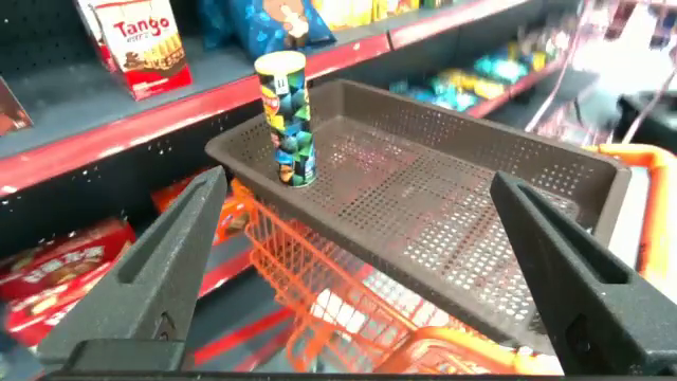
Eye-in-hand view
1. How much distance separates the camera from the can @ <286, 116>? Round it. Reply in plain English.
The can @ <286, 116> appears at a camera distance of 0.48 meters.
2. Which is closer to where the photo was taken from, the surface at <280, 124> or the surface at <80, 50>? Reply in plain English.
The nearer to the camera, of the surface at <280, 124> and the surface at <80, 50>, is the surface at <280, 124>.
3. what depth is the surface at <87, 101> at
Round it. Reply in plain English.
The distance from the camera to the surface at <87, 101> is 0.54 meters.
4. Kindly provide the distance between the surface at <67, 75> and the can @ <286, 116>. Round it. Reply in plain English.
A string stretched from the surface at <67, 75> to the can @ <286, 116> would measure 0.42 meters.
